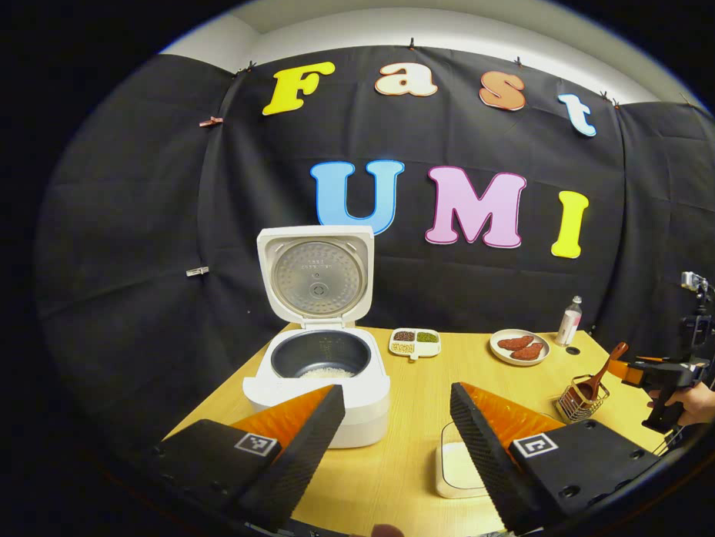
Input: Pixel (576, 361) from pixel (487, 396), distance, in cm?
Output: 74.3cm
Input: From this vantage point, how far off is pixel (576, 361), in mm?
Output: 478mm
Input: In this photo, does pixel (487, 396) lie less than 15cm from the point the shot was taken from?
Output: yes
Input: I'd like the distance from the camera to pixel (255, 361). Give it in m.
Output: 0.641m
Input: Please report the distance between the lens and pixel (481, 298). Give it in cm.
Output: 80.4cm
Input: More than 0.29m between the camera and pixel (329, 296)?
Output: yes
